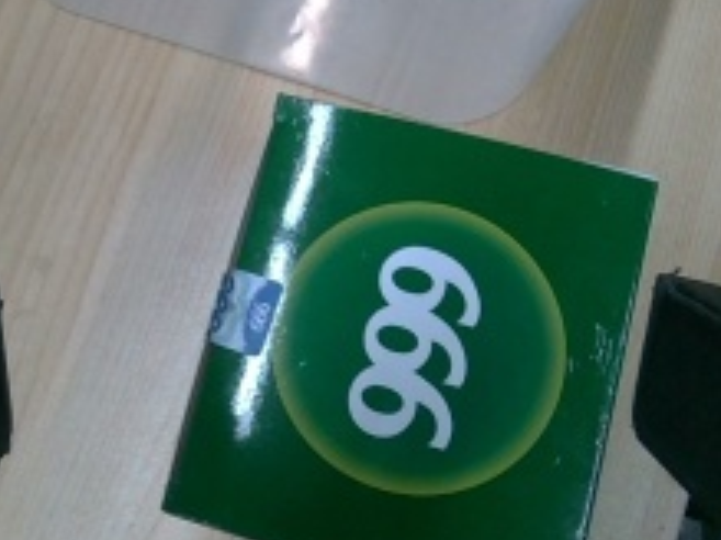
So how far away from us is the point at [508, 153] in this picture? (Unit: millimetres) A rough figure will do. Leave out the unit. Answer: 144
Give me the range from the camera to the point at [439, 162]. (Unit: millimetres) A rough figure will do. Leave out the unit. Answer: 143
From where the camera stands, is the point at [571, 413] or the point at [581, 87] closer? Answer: point at [571, 413]
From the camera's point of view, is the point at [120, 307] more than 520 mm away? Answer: No
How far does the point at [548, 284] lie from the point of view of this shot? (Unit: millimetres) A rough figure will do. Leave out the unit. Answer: 139
